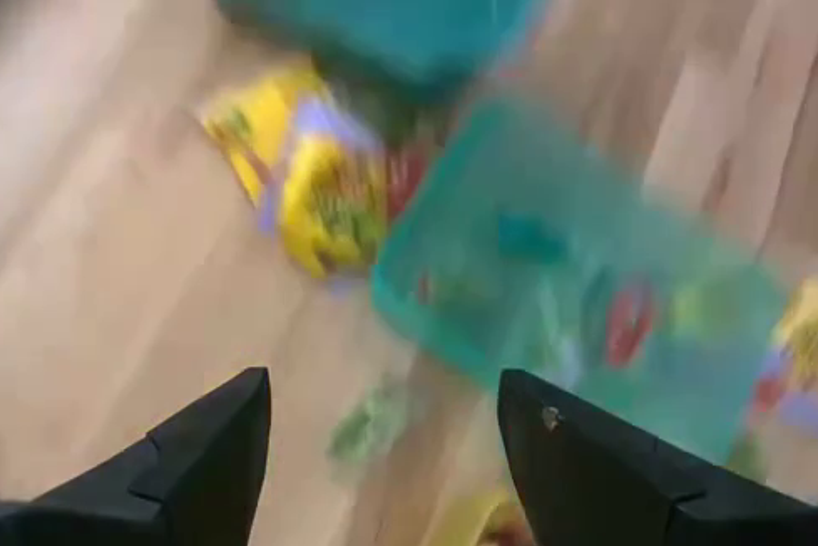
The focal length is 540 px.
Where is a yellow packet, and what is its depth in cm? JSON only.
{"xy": [246, 116], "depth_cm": 30.1}
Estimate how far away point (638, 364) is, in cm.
31.9
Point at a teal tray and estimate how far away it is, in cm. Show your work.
Pixel: (551, 278)
Endpoints: (421, 188), (748, 400)
Apparent size = √((748 − 421)² + (400 − 188)²) = 390 px
Actual size ≈ 23.6 cm
Depth = focal length × actual size / apparent size = 540 × 23.6 / 390 = 32.7 cm
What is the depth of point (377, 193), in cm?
29.6
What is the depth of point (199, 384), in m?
0.285
